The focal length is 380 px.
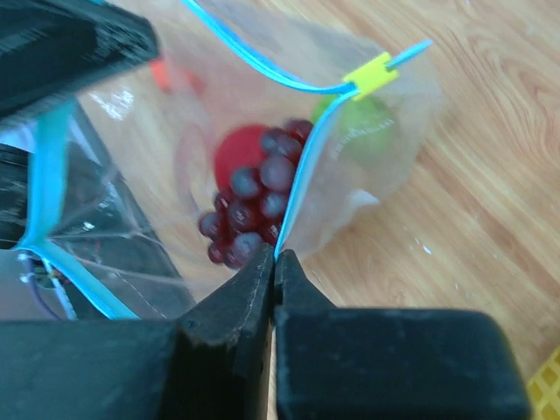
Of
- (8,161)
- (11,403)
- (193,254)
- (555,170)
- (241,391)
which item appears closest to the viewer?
(11,403)

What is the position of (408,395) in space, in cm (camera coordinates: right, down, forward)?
(1.0, 1.5, 3.0)

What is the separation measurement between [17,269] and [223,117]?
0.324 m

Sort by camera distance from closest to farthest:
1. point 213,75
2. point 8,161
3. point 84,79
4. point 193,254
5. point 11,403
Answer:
point 11,403
point 84,79
point 8,161
point 193,254
point 213,75

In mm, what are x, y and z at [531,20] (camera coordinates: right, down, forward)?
(228, -172, 329)

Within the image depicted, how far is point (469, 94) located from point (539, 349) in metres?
0.224

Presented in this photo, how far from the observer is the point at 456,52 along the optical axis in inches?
13.63

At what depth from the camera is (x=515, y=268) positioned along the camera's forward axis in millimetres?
302

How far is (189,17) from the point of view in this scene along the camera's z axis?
1.486ft

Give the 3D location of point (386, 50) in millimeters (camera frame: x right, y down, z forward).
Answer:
(106, -159, 369)

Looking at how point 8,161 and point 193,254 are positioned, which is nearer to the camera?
point 8,161

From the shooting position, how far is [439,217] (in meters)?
0.327

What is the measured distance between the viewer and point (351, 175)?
0.339 m

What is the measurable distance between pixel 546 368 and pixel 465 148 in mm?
184

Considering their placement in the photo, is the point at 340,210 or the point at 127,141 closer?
the point at 340,210

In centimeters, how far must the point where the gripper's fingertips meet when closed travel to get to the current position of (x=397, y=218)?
21.9

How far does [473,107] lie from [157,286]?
1.162 feet

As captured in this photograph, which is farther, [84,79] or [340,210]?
[340,210]

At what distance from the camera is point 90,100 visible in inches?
18.09

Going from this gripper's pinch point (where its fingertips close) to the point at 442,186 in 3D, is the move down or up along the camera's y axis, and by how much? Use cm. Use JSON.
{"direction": "up", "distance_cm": 3.8}

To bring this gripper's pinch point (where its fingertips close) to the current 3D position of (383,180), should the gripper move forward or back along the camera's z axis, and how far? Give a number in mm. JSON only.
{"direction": "forward", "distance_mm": 197}

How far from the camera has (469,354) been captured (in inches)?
1.27

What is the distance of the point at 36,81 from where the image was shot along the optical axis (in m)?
0.140

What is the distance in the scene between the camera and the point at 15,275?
473mm

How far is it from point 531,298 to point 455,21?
0.261 m

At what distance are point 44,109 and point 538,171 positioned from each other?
349 millimetres

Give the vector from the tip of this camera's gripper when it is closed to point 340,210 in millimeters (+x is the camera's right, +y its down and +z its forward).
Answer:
(57, -17, 192)
